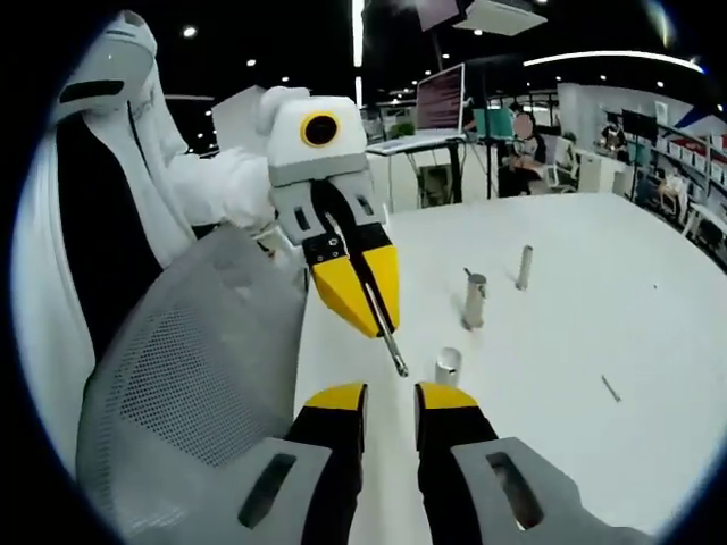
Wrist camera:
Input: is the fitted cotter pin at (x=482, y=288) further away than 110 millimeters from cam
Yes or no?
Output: yes
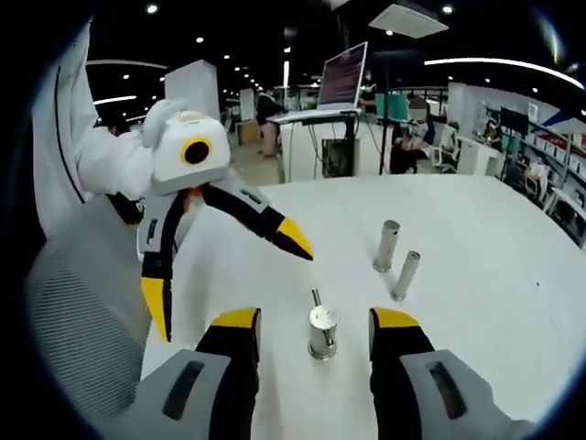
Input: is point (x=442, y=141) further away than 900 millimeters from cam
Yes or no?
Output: yes
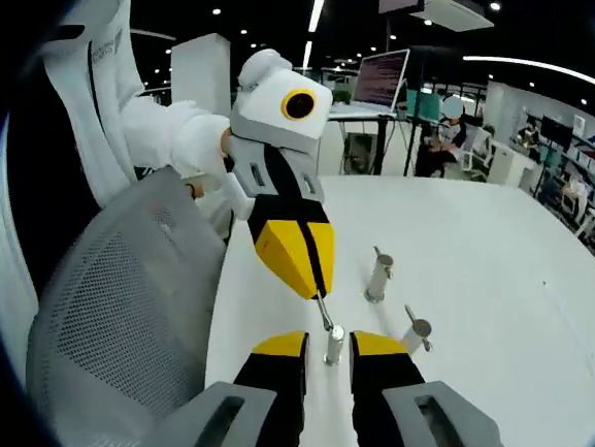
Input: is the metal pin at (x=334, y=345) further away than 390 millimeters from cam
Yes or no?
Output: no
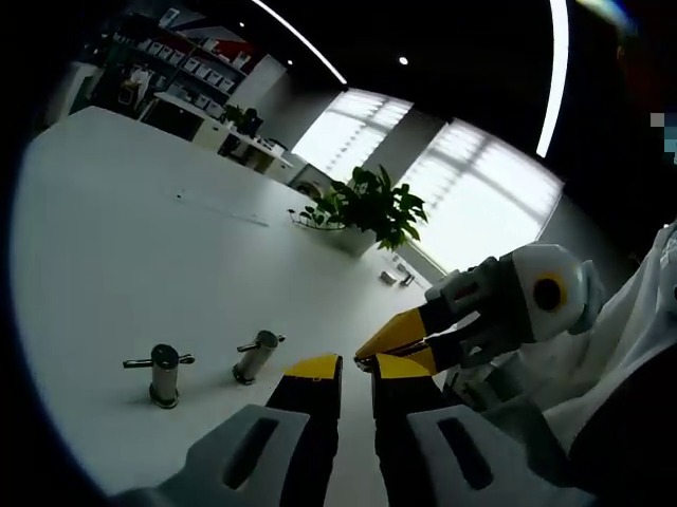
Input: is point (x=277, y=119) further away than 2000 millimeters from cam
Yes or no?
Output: yes
